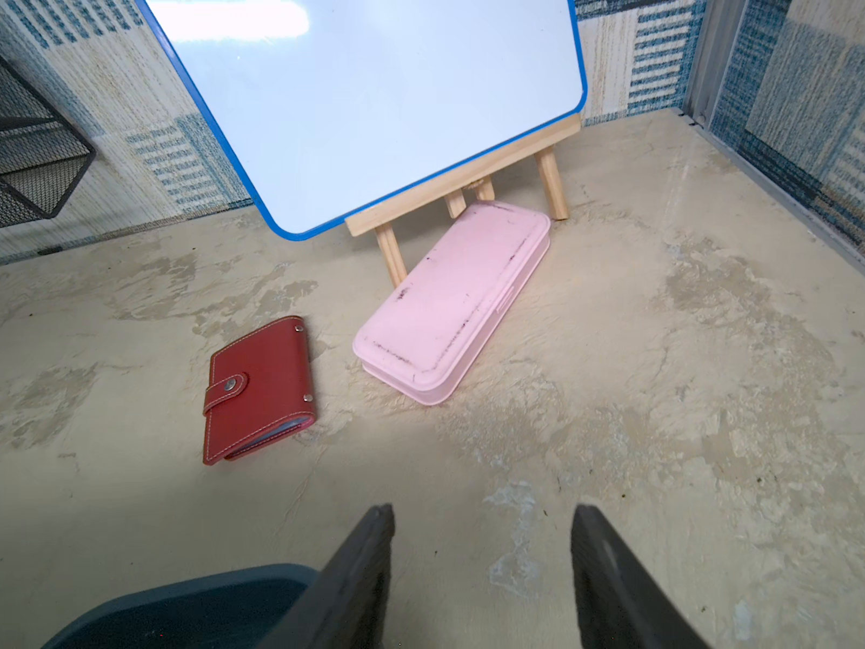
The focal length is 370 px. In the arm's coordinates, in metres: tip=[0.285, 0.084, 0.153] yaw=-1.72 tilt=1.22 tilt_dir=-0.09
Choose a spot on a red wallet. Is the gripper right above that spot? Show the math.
Red wallet: at (258, 387)
Going straight down, the gripper lands at: (523, 610)
Offset right in the picture ~ -0.200 m
Offset up in the picture ~ 0.132 m
Picture right, in the arm's axes = (cos(yaw), sin(yaw)) = (cos(-1.72), sin(-1.72)) = (-0.149, -0.989)
Picture up, in the arm's axes = (-sin(yaw), cos(yaw)) = (0.989, -0.149)
Move = offset right * picture right + offset up * picture up = -0.200 * (-0.149, -0.989) + 0.132 * (0.989, -0.149) = (0.160, 0.178) m
New position = tip + move = (0.285, 0.084) + (0.160, 0.178) = (0.445, 0.262) m
Length of the move = sqrt(0.160**2 + 0.178**2) = 0.239 m
Lined up (within 0.02 m)? 0.239 >= 0.02, so no
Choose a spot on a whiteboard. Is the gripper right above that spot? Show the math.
Whiteboard: at (361, 100)
Going straight down, the gripper lands at: (523, 610)
Offset right in the picture ~ -0.093 m
Offset up in the picture ~ 0.272 m
Picture right, in the arm's axes = (cos(yaw), sin(yaw)) = (cos(-1.72), sin(-1.72)) = (-0.149, -0.989)
Picture up, in the arm's axes = (-sin(yaw), cos(yaw)) = (0.989, -0.149)
Move = offset right * picture right + offset up * picture up = -0.093 * (-0.149, -0.989) + 0.272 * (0.989, -0.149) = (0.283, 0.051) m
New position = tip + move = (0.285, 0.084) + (0.283, 0.051) = (0.568, 0.135) m
Length of the move = sqrt(0.283**2 + 0.051**2) = 0.288 m
Lined up (within 0.02 m)? 0.288 >= 0.02, so no
